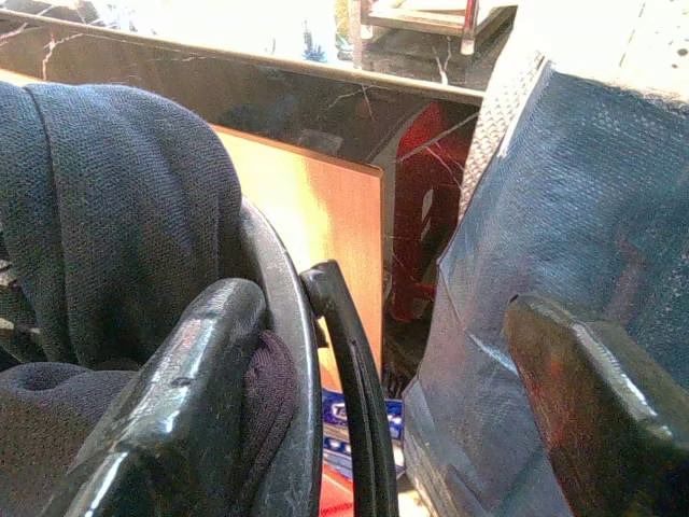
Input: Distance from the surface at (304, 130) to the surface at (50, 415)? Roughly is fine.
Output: Roughly 44 cm
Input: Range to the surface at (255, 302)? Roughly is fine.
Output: Roughly 9 cm
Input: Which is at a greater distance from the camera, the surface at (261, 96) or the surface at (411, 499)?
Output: The surface at (411, 499)
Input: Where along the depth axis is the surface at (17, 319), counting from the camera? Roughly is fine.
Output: Roughly 12 cm
